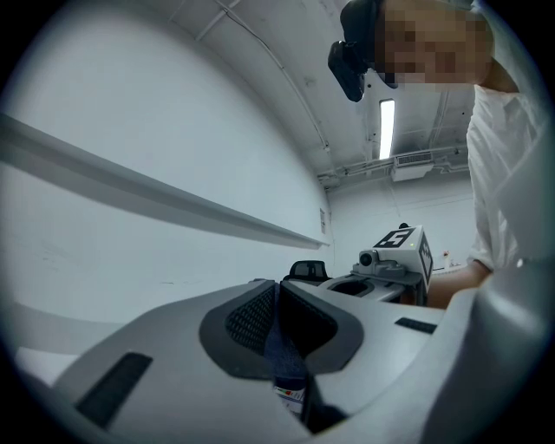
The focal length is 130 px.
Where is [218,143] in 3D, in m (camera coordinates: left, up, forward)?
(0.412, 0.551, 0.813)

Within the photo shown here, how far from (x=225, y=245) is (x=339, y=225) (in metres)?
2.980

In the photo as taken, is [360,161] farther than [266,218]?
Yes

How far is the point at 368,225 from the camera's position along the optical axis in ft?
9.036

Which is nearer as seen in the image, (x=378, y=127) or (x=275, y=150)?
(x=275, y=150)

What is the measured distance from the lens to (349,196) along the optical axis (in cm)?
319.4

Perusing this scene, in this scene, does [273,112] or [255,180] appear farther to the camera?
[273,112]

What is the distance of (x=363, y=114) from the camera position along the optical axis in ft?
5.065

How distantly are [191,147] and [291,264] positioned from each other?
1.622 m

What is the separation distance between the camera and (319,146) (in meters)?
2.178

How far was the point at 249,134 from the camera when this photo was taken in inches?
43.35

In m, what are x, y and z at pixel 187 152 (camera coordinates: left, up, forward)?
(0.516, 0.397, 0.624)

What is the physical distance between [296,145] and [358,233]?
7.968ft

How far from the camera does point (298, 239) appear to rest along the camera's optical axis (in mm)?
1947

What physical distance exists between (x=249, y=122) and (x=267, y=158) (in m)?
0.412

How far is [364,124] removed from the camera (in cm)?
171.5

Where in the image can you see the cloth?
[282, 352]

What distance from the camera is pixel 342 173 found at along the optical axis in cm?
277.0
